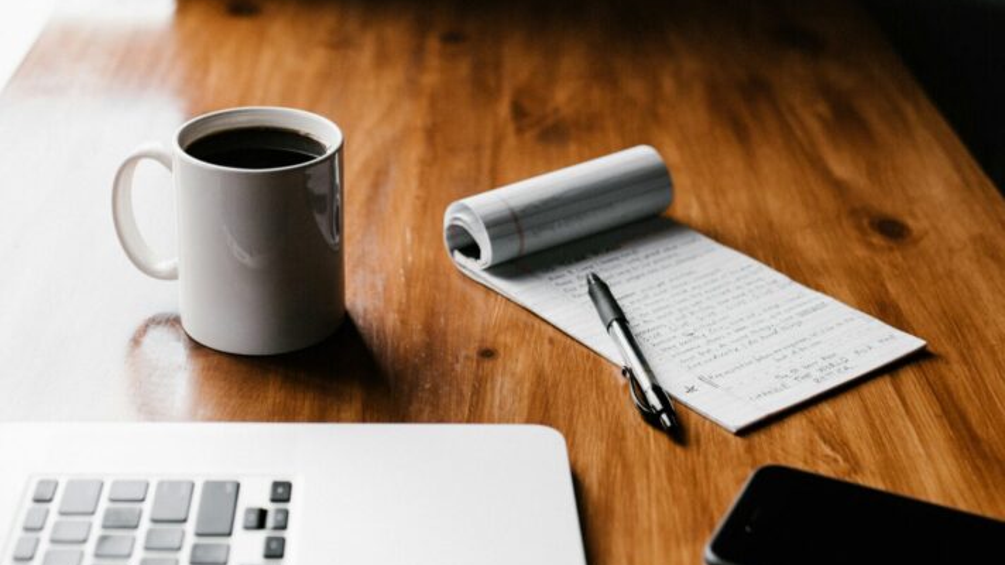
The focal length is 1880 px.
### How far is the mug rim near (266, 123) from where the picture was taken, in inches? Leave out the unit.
33.0

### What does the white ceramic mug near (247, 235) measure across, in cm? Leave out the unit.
9.1

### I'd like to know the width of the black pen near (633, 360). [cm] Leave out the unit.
1.1

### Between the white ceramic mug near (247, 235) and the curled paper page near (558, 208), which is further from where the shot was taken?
curled paper page

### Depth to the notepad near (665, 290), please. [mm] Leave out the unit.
887

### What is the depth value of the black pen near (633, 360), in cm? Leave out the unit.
81.9

